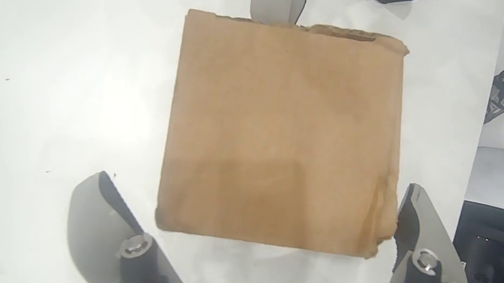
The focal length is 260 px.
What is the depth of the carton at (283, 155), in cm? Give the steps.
Actual span ≈ 8.7 cm
Edge pixels: (271, 244), (302, 27)
Span in pixels = √((302 − 271)² + (244 − 27)²) = 219 px
Distance from the camera = focal length × actual span / span in pixels = 260 × 8.7 / 219 = 10.3 cm
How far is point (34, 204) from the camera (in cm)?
16.7
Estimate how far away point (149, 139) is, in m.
0.172
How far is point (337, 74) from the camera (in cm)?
10.2
